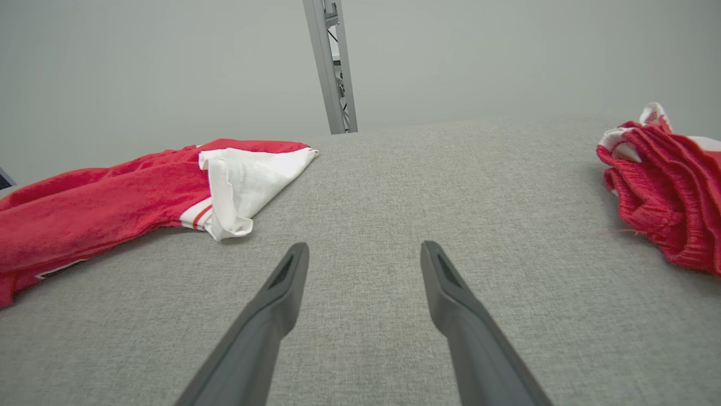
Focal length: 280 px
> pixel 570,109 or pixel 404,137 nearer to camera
pixel 404,137
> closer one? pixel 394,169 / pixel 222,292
pixel 222,292
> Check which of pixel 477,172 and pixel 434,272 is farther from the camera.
pixel 477,172
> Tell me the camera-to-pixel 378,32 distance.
about 0.544 m
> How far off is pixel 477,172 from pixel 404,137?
about 0.112 m
